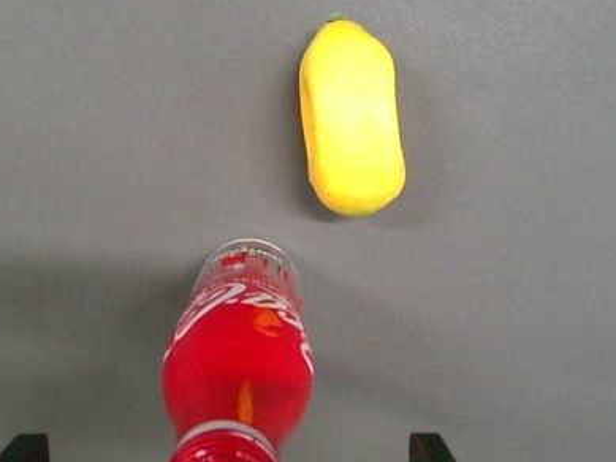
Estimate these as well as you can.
The estimated depth of the point at (x=136, y=59) from the camera is 11.3 in.
The estimated depth of the point at (x=219, y=282) from the camera is 9.3 in.
The estimated depth of the bottle seen at (x=235, y=386) from the camera is 6.7 in.
